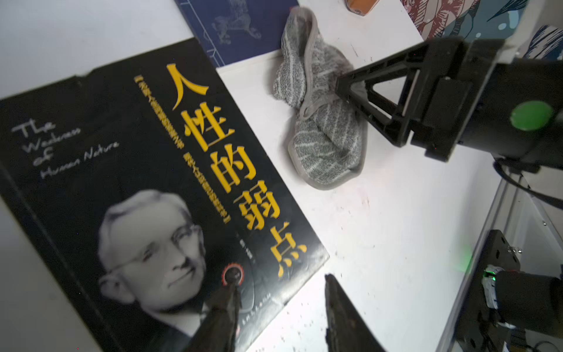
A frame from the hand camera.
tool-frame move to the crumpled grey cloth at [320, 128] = 4.2 cm right, 3.3 cm up and 14.6 cm forward
